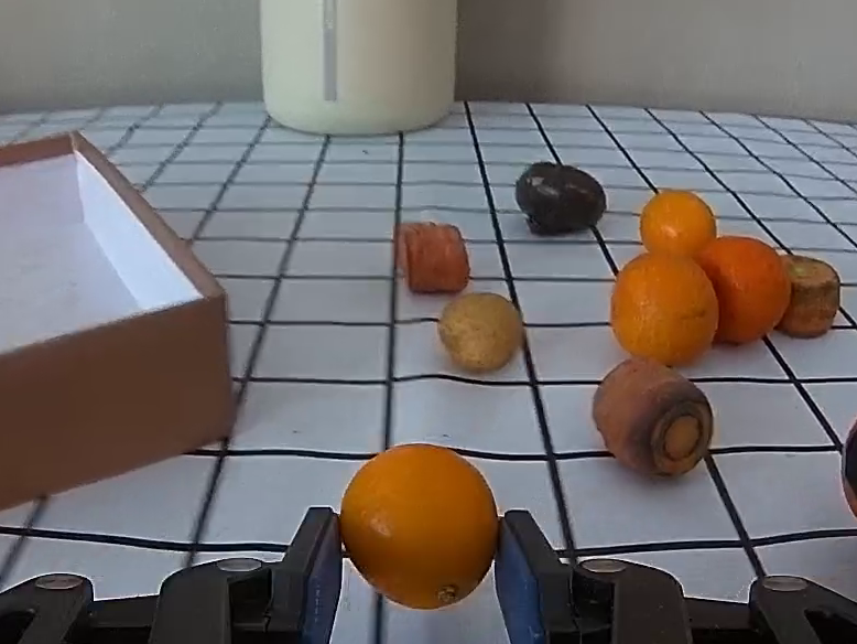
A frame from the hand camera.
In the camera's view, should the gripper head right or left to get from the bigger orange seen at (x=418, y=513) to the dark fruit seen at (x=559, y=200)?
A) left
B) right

B) right

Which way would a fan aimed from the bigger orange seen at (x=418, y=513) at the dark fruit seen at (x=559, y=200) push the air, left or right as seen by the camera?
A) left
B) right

B) right

